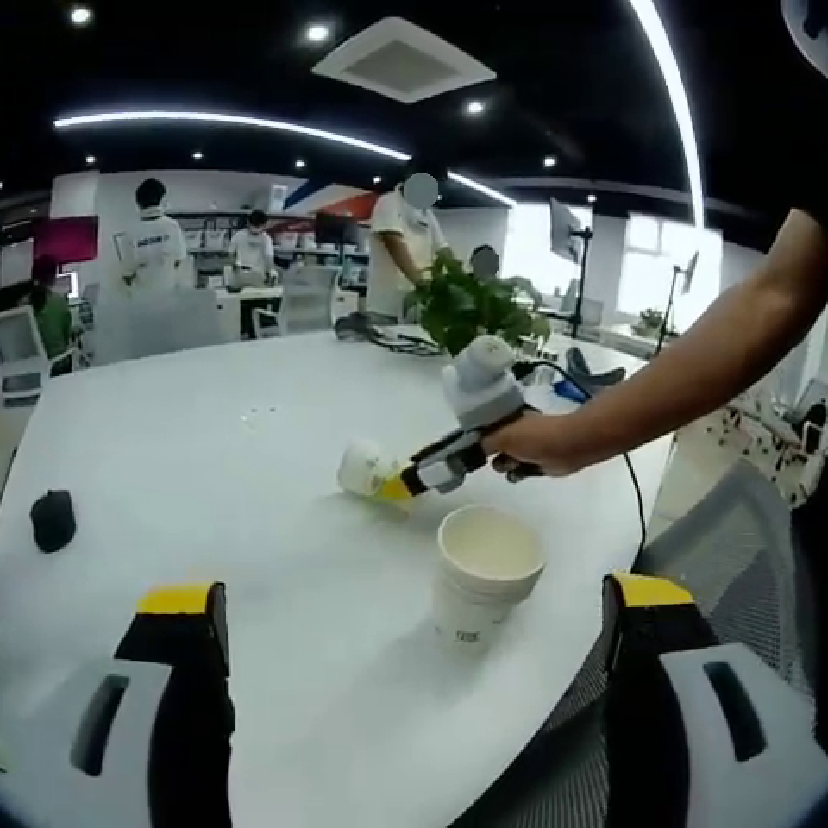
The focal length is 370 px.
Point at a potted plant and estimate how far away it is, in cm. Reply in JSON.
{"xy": [459, 306], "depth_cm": 85.2}
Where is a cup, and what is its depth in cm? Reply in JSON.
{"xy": [494, 561], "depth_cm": 22.8}
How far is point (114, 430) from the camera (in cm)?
48.1
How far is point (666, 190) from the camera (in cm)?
339.6
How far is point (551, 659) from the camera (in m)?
0.233
